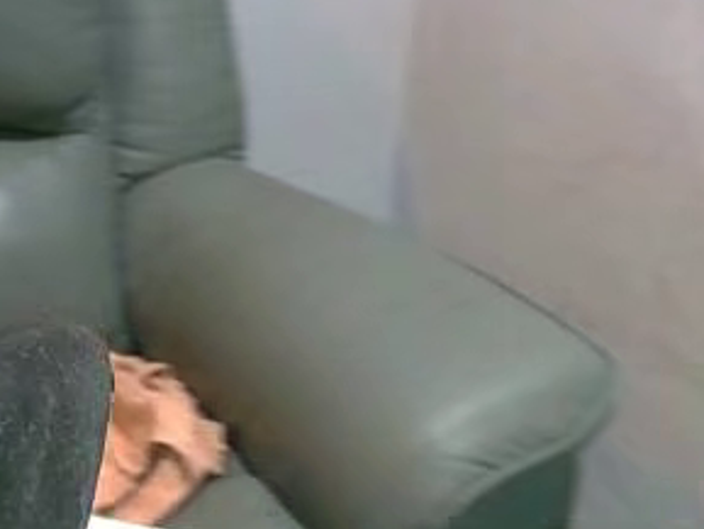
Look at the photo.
Question: From the camera, how far is the point at (57, 383)? A rough figure will do. Don't use digits.
Answer: eighty-five millimetres

Question: Using depth, how far is the point at (13, 1) from the point at (113, 208)? A rough figure will do. Don't use digits.
Answer: two hundred sixteen millimetres

Question: What's the front-to-back distance from the point at (308, 262) to the point at (113, 208), relative to the camera? A rough figure will do. Don't use digits.
Answer: one hundred forty-one millimetres

